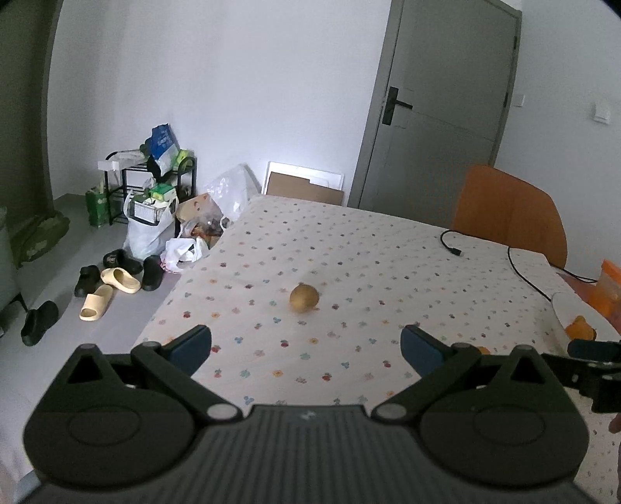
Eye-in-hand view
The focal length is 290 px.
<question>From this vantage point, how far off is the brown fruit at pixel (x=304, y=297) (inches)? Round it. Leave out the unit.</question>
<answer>10</answer>
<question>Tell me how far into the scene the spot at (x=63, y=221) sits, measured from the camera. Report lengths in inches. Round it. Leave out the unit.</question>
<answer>62</answer>
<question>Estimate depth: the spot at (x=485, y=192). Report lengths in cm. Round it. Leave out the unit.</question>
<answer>68</answer>
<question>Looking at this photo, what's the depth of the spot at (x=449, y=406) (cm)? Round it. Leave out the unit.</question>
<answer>6</answer>
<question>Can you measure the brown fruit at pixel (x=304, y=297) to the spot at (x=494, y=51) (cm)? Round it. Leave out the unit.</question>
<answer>198</answer>
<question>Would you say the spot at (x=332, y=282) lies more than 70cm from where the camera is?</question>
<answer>nope</answer>
